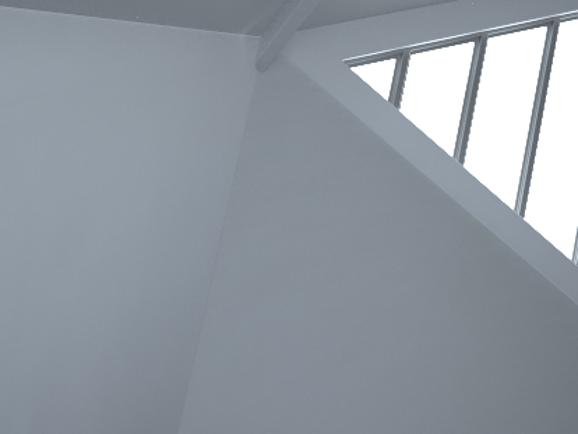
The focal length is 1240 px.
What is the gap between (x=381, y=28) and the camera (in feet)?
56.3

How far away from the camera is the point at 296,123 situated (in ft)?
54.0

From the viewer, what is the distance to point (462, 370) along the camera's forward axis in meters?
17.6

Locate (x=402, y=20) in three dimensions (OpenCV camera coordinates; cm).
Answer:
(160, -276, 1732)

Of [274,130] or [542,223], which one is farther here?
[542,223]

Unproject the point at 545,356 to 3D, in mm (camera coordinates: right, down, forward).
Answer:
(3819, 2081, 18271)

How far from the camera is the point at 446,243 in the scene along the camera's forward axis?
17.5m

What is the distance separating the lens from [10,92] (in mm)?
11221

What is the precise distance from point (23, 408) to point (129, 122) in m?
3.21

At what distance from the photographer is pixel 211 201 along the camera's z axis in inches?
610

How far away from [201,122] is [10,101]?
397 cm

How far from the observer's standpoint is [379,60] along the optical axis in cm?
1778

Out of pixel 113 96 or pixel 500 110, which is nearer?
pixel 113 96

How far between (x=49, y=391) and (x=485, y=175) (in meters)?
8.48

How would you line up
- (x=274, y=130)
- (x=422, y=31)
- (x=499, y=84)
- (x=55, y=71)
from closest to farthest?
(x=55, y=71), (x=274, y=130), (x=422, y=31), (x=499, y=84)

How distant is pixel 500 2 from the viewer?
714 inches

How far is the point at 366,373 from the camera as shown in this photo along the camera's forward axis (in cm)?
1682

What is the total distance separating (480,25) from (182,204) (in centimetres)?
581

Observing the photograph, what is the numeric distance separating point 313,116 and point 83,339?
5091 mm

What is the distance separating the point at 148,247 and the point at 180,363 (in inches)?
75.7

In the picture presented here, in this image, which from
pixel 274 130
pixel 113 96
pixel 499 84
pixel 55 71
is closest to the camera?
pixel 55 71

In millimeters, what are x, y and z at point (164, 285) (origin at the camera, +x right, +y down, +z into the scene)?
(-1458, 802, 14577)

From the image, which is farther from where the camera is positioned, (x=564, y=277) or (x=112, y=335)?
(x=564, y=277)
